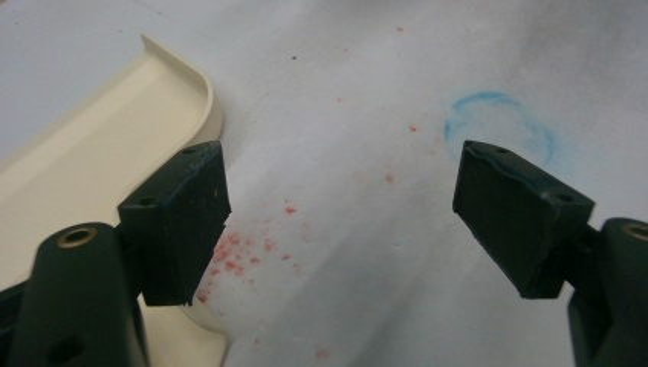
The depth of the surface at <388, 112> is 16.4 centimeters.
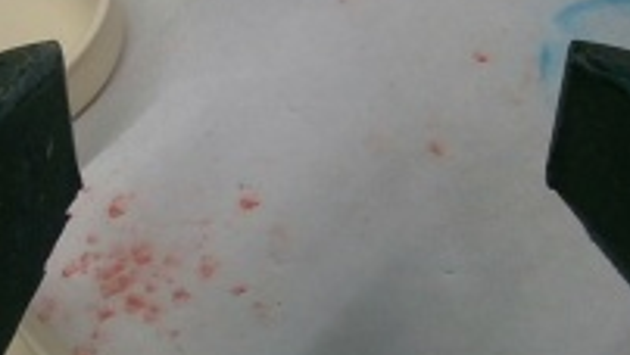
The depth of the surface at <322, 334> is 14.4 centimeters.
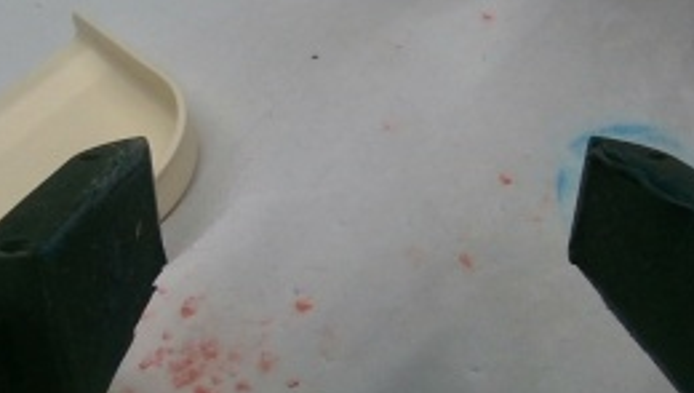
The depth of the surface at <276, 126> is 19.5 centimeters.
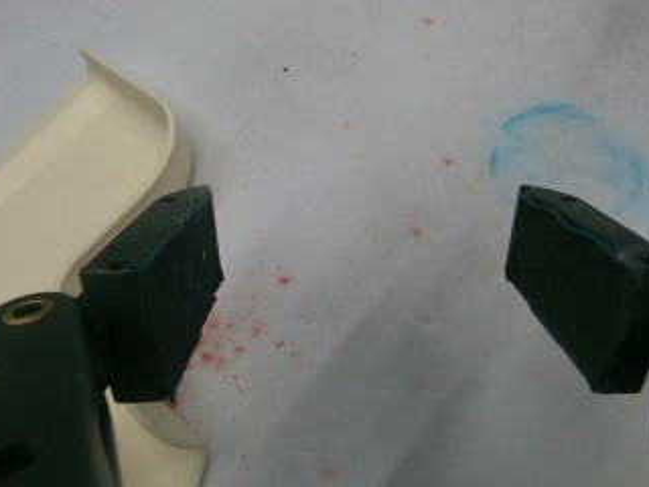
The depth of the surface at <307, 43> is 19.4 centimeters.
